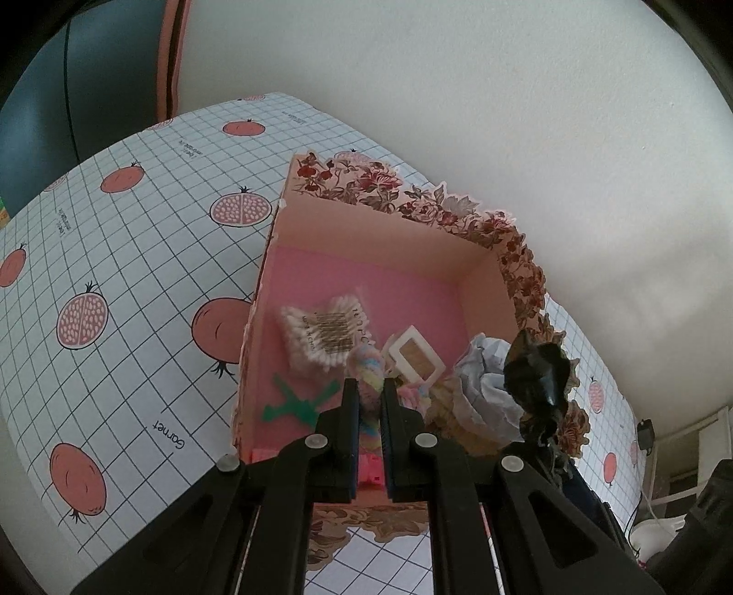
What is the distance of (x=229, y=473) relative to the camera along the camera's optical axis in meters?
0.06

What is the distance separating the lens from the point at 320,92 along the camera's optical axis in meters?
0.51

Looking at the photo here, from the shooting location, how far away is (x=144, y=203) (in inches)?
9.51

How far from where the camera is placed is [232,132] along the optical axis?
0.35 meters

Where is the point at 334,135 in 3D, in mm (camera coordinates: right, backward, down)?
(-52, -431, -319)

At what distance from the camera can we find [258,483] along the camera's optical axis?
64 mm

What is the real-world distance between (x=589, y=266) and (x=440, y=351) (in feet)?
1.27

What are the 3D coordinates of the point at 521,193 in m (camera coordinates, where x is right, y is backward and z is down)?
(0.283, -0.415, -0.213)

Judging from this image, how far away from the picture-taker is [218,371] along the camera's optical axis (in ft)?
0.65

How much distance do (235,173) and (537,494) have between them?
40.0 cm

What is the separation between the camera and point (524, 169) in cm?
38.4

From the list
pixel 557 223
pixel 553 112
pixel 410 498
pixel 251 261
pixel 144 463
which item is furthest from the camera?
pixel 557 223

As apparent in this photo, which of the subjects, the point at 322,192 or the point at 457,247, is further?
the point at 457,247

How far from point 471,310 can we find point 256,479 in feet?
0.94

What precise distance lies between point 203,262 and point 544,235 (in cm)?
53.4

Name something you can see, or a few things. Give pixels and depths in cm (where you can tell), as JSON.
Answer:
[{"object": "wall", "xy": [504, 115], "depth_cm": 34.5}, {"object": "grid tablecloth", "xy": [115, 284]}, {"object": "box", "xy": [481, 293], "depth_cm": 28.9}, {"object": "rope", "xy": [367, 366]}]

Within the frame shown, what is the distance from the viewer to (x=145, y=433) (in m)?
0.15

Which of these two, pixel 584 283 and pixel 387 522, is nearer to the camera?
pixel 387 522
